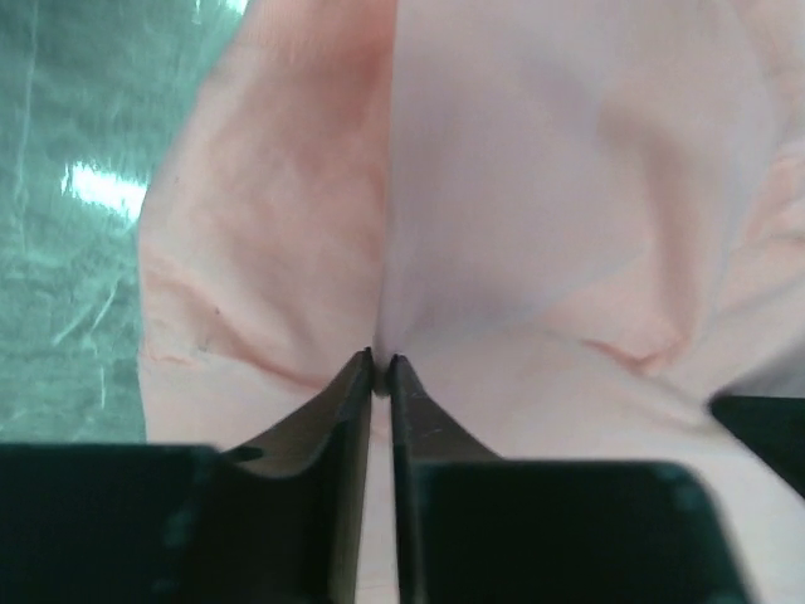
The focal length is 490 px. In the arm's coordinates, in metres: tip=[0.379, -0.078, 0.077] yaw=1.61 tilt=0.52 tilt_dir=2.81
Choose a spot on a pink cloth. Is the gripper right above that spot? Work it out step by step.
Pink cloth: at (576, 251)
Going straight down, the gripper lands at: (357, 288)
Gap right in the picture ≈ 0.094 m
Gap up in the picture ≈ 0.013 m
Picture right, in the arm's axes = (cos(yaw), sin(yaw)) = (cos(1.61), sin(1.61)) = (-0.039, 0.999)
Picture up, in the arm's axes = (-sin(yaw), cos(yaw)) = (-0.999, -0.039)
Move = gap right * picture right + gap up * picture up = 0.094 * (-0.039, 0.999) + 0.013 * (-0.999, -0.039) = (-0.017, 0.093) m
New position = tip + move = (0.379, -0.078) + (-0.017, 0.093) = (0.362, 0.015) m
Length of the move = sqrt((-0.017)^2 + 0.093^2) = 0.095 m
Lined up (within 0.02 m)? 0.095 >= 0.02, so no
